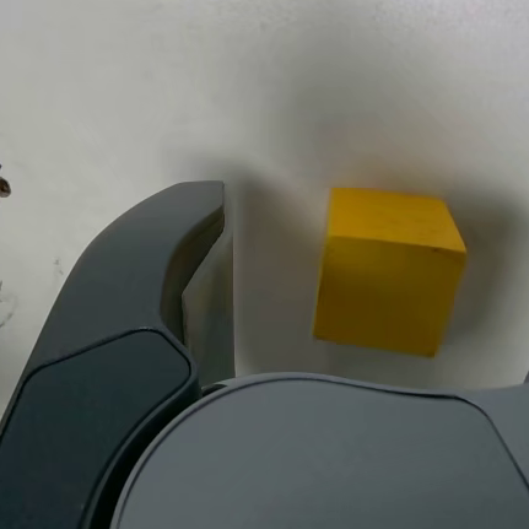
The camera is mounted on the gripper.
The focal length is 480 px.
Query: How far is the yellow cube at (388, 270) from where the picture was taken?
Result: The camera is 13.8 centimeters from the yellow cube at (388, 270).
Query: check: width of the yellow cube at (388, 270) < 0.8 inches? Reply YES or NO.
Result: NO
